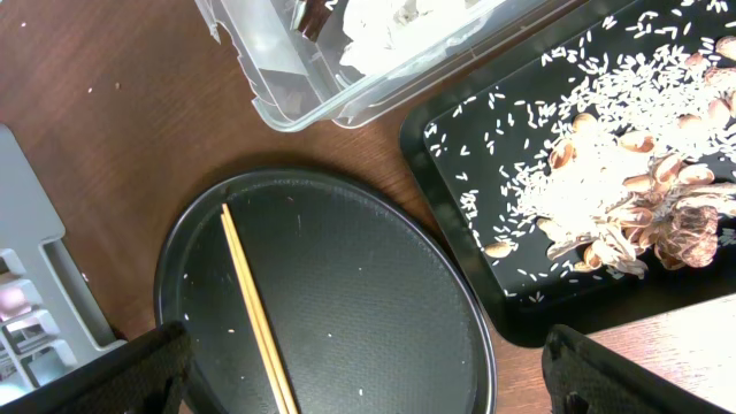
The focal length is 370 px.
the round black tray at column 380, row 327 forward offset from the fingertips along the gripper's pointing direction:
7.5 inches
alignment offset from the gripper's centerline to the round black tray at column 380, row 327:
right 0.5 inches, down 6.6 inches
